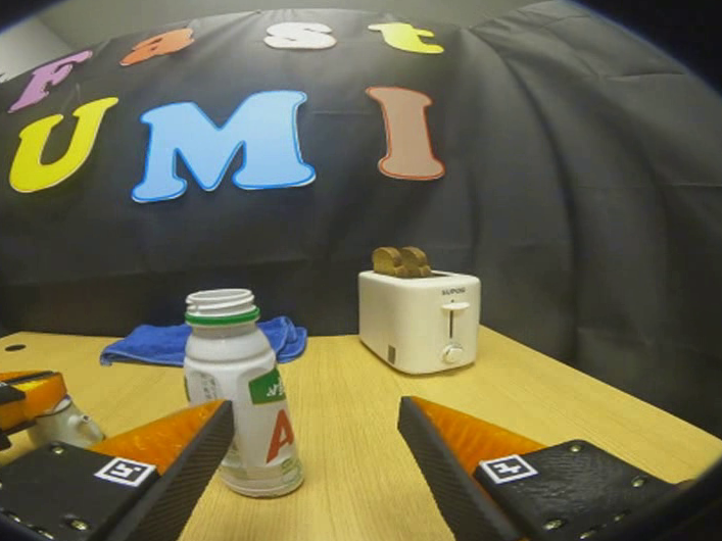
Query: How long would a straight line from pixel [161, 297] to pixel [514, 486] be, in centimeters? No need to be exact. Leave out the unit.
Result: 71
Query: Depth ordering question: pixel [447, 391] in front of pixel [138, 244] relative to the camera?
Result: Yes.
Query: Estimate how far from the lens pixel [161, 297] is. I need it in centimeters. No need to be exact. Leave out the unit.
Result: 61
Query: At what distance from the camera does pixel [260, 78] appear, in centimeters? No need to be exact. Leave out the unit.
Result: 65
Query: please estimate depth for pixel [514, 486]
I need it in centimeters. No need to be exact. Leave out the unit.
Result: 6
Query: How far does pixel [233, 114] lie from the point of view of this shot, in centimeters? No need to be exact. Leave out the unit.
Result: 63
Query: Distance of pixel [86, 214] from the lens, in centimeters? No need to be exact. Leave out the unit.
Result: 56
